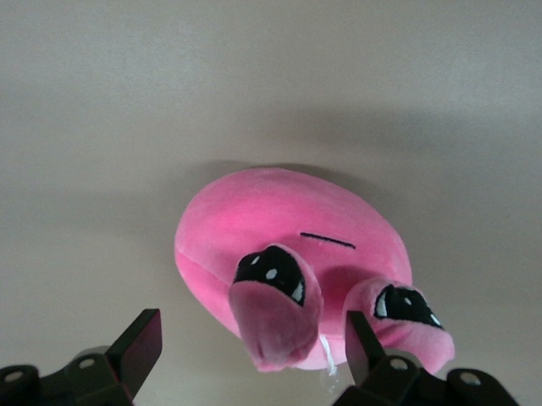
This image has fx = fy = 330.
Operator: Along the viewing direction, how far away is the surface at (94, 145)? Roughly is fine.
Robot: approximately 29 centimetres
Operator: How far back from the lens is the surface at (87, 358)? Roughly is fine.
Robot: approximately 11 centimetres
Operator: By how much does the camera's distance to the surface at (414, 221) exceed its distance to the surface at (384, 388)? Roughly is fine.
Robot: approximately 23 centimetres
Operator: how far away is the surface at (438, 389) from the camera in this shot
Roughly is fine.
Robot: approximately 10 centimetres
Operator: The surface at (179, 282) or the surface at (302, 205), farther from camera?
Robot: the surface at (179, 282)
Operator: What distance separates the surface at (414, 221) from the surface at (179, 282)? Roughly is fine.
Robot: approximately 25 centimetres
